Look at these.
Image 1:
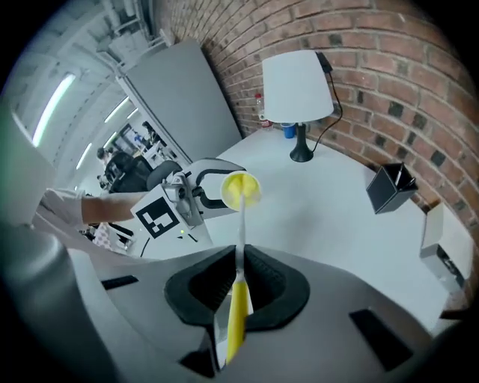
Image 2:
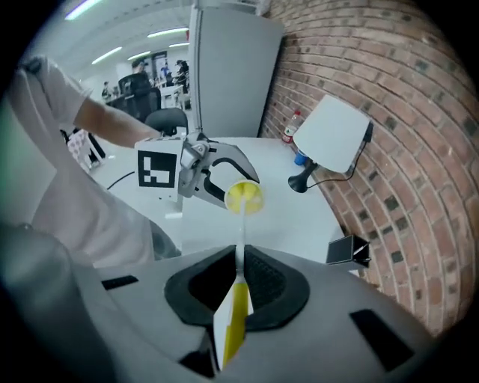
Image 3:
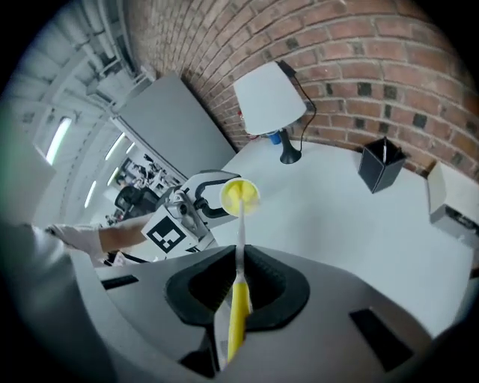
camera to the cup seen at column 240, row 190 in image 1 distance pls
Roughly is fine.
It's 19 centimetres away.
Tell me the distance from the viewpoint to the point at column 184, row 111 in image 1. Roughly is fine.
I'd say 63 centimetres.
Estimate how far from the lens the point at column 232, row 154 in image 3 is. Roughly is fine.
That's 104 centimetres.
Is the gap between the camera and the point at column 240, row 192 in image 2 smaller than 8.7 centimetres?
No
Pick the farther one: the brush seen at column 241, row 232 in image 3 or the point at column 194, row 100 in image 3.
That's the point at column 194, row 100 in image 3.
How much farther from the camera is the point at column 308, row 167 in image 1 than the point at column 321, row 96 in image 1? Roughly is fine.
Looks like 19 centimetres.
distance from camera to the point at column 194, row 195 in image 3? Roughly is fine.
Looks like 20 centimetres.
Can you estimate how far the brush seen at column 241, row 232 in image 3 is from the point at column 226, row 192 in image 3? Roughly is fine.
Somewhere around 9 centimetres.
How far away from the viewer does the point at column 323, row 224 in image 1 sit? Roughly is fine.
The point at column 323, row 224 in image 1 sits about 26 centimetres away.
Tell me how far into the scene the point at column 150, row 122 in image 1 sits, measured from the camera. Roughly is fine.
Roughly 57 centimetres.
